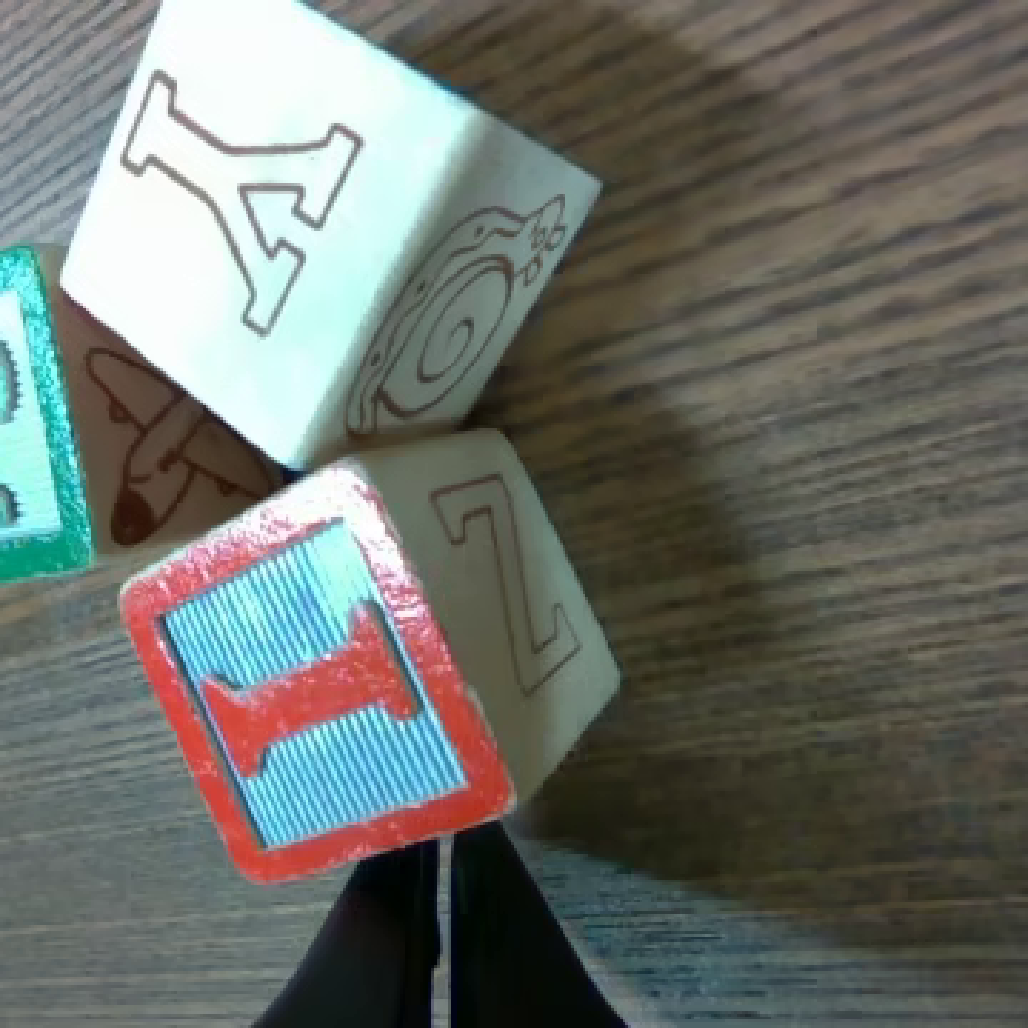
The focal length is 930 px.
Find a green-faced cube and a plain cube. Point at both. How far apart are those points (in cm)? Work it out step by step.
Green-faced cube: pixel (55, 461), depth ≈ 8.3 cm
Plain cube: pixel (326, 229), depth ≈ 6.8 cm
Gap across the image ≈ 3.1 cm
Depth gap = 8.3 - 6.8 = 1.5 cm
Straight-line distance = √(gap across the image² + depth gap²) = √(3.1² + 1.5²) = 3.4 cm
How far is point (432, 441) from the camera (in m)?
0.083
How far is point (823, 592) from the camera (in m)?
0.085
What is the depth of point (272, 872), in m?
0.081
